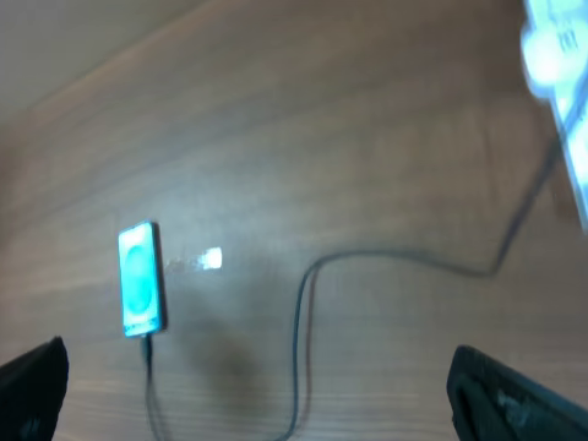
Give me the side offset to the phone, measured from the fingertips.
14.9 centimetres to the left, roughly.

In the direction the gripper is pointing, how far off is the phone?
Roughly 34.4 centimetres.

